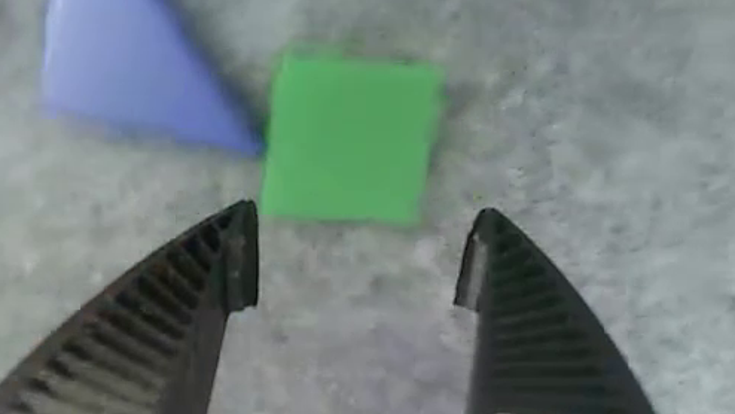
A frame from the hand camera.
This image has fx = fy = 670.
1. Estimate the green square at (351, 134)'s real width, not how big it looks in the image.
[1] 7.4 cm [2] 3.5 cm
[2]
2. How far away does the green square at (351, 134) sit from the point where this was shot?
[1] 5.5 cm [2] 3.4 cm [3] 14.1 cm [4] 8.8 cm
[3]
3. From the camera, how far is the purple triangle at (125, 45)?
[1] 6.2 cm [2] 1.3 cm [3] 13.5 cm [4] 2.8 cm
[3]
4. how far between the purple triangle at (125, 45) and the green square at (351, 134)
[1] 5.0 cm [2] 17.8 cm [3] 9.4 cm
[1]
